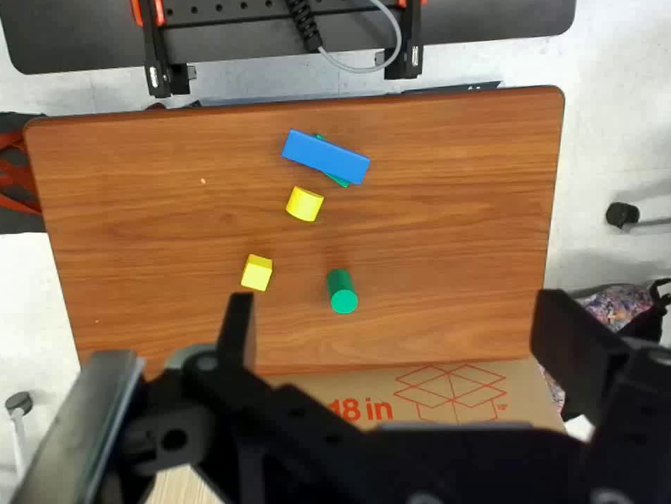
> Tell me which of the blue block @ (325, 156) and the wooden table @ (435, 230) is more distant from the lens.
the wooden table
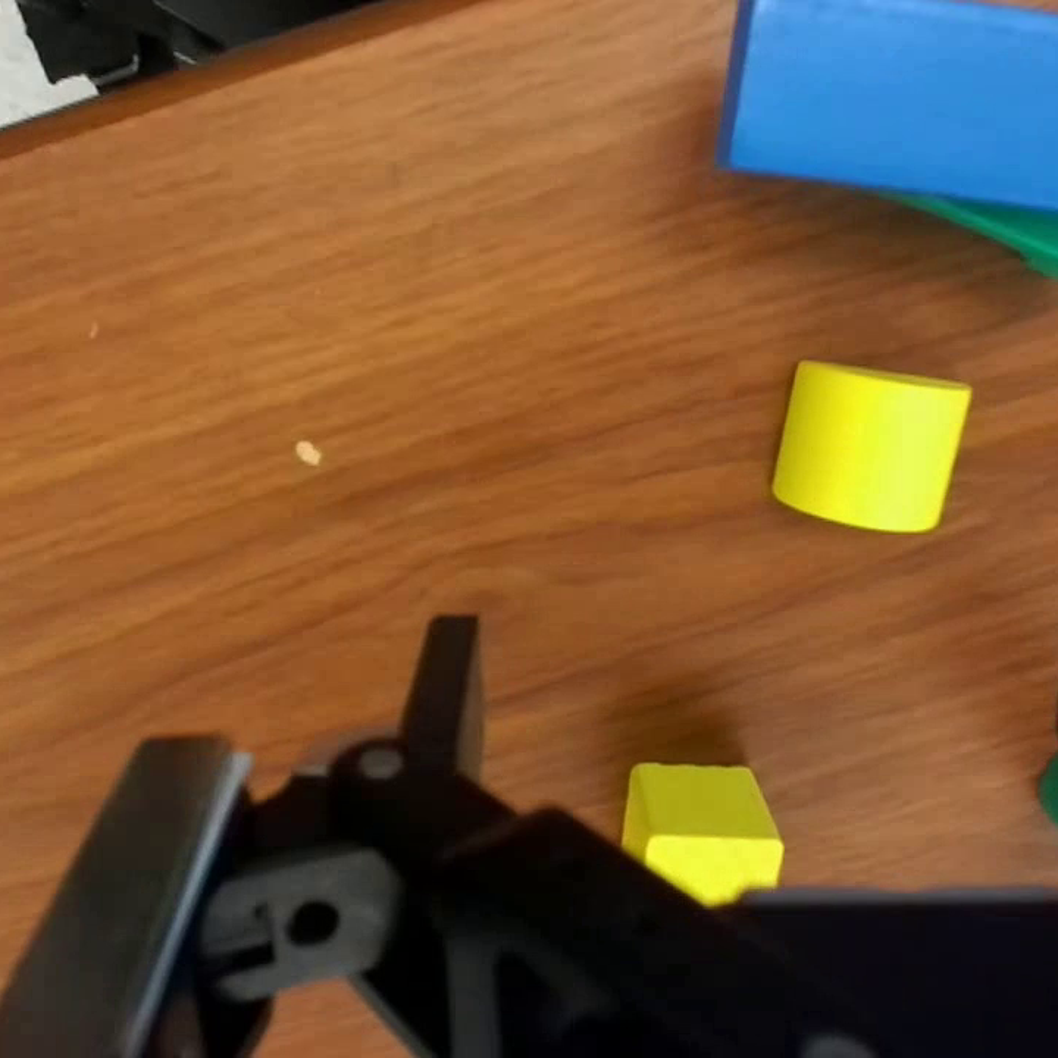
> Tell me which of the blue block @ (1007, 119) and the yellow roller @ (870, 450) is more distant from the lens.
the yellow roller
